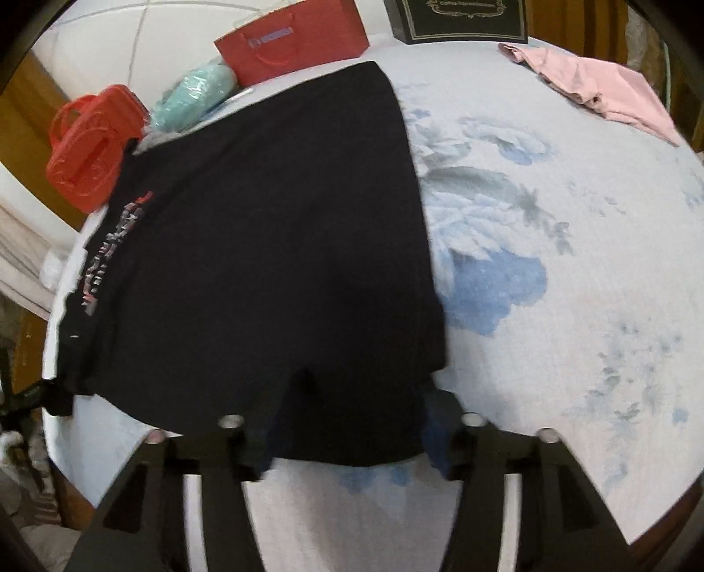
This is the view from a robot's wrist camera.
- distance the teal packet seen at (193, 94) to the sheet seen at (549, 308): 0.58 metres
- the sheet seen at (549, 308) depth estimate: 0.11 metres
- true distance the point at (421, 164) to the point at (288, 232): 0.11 metres
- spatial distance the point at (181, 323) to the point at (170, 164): 0.28 metres
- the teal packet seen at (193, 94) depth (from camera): 0.33 metres
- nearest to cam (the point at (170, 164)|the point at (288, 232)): the point at (288, 232)
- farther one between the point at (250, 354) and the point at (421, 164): the point at (421, 164)
